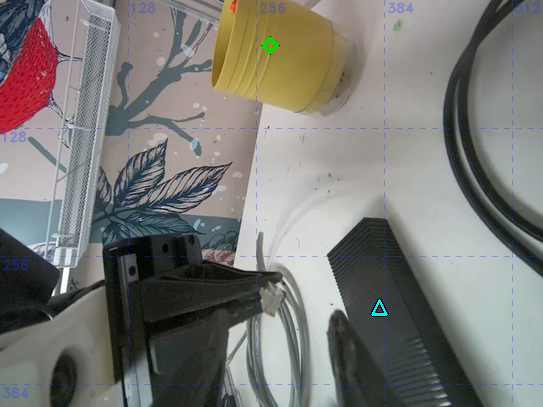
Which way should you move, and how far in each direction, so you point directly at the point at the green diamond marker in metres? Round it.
0.01 m to the left, 0.08 m up
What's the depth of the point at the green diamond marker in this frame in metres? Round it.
roughly 0.25 m
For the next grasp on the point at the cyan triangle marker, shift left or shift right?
right
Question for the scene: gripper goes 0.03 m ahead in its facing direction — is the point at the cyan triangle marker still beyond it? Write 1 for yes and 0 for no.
1
